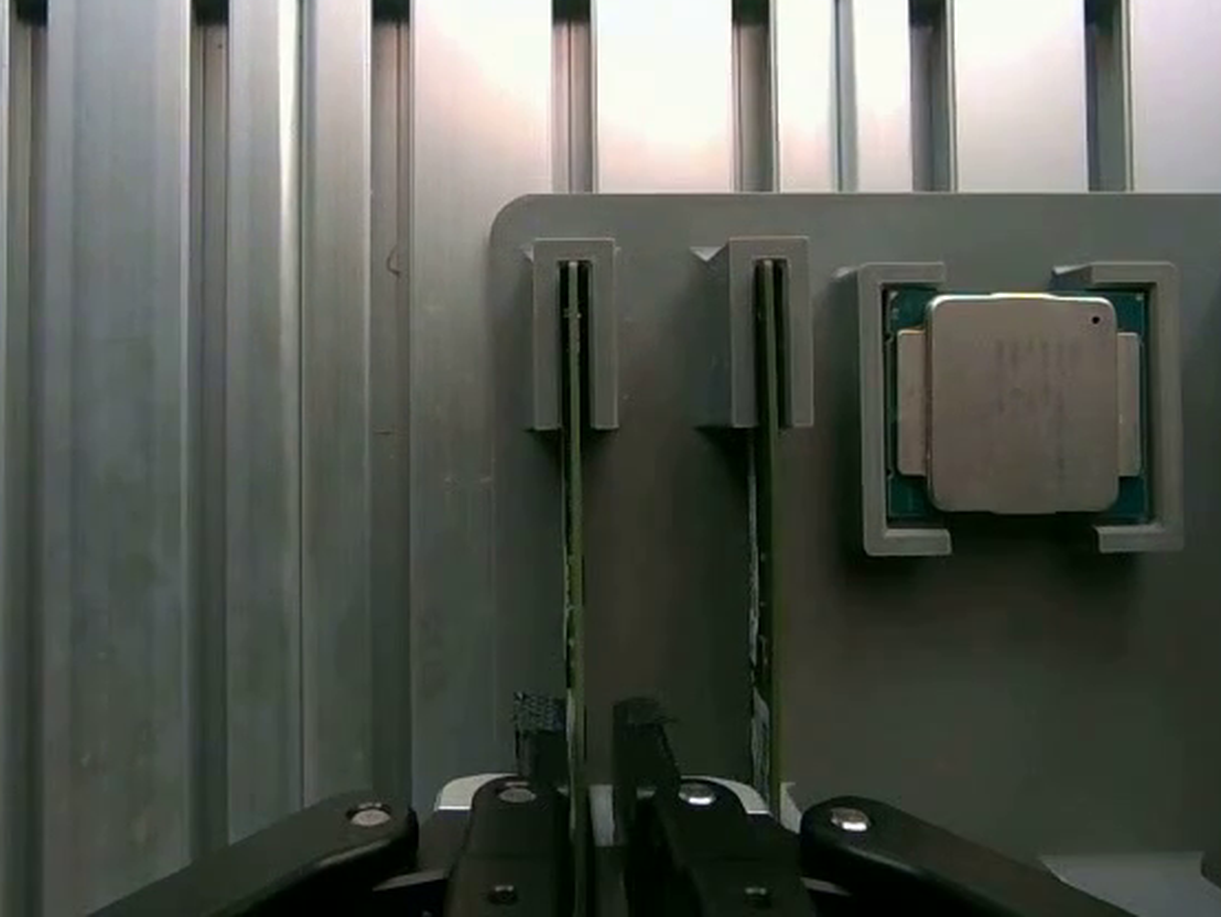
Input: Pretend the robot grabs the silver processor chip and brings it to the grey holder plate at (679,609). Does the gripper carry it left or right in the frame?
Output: left
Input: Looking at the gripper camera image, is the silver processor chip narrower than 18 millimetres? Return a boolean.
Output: false
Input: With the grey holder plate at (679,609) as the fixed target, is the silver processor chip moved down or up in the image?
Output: down
